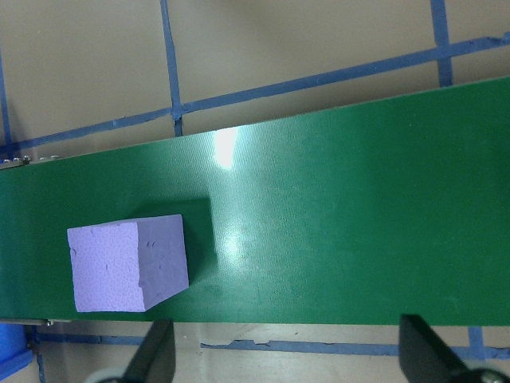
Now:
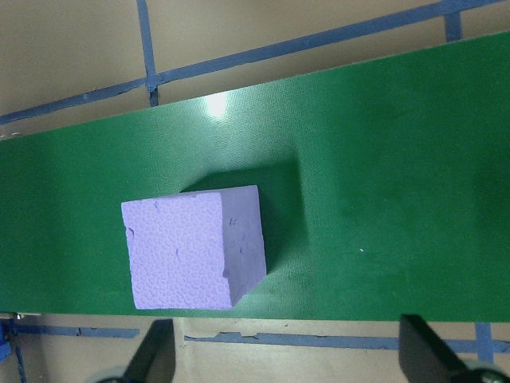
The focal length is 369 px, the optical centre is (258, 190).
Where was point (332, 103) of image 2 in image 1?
[341, 136]
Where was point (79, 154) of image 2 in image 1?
[114, 176]
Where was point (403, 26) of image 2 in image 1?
[401, 69]
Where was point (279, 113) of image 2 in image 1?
[295, 144]
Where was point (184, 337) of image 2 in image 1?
[200, 345]
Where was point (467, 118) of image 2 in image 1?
[455, 152]
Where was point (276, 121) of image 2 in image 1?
[292, 151]
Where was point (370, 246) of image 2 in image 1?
[374, 260]
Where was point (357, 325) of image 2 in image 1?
[361, 333]
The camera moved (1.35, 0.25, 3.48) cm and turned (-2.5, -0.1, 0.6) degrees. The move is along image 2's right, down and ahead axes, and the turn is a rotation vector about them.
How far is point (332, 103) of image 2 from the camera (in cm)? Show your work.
In image 1: (341, 136)
Lens distortion: small
With the camera's turn undone = (341, 136) rotated by (2.5, 0.1, -0.6) degrees = (342, 119)
Disparity in y = 119 - 103 = 16 px
Pixels from centre = 119 - 190 = -71 px
Depth = (focal length * move down - pixels from centre * move ahead) / disparity = (369 * 0.25 - (-71) * 3.48) / 16 = (92.25 - (-247.08)) / 16 = 339.33 / 16 = 21.2 cm
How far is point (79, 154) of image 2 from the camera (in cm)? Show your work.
In image 1: (114, 176)
Lens distortion: small
With the camera's turn undone = (114, 176) rotated by (2.5, 0.1, -0.6) degrees = (114, 161)
Disparity in x = 114 - 79 = 35 px
Pixels from centre = 114 - 258 = -144 px
Depth = (focal length * move right - pixels from centre * move ahead) / disparity = (369 * 1.35 - (-144) * 3.48) / 35 = (498.15 - (-501.12)) / 35 = 999.27 / 35 = 28.6 cm
